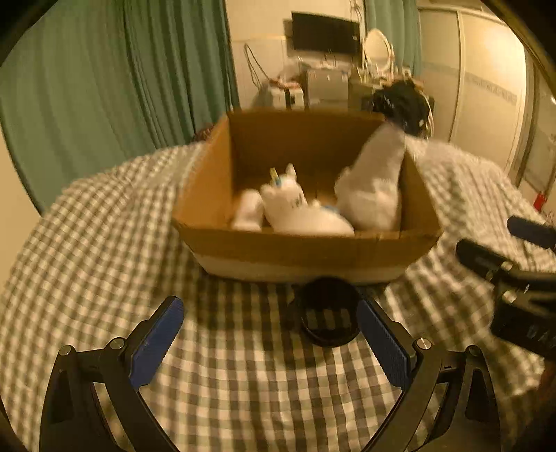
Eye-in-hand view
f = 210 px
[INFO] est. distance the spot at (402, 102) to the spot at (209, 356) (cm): 143.8
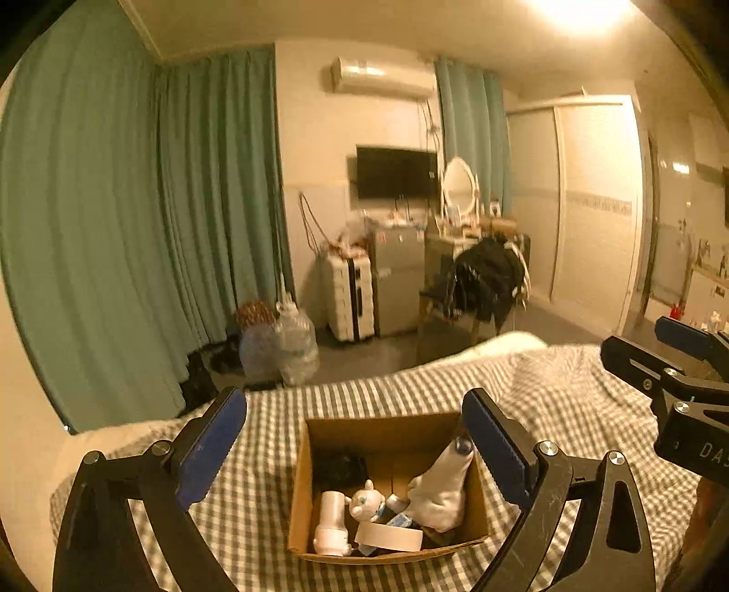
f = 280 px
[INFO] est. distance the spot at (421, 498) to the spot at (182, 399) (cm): 162.8
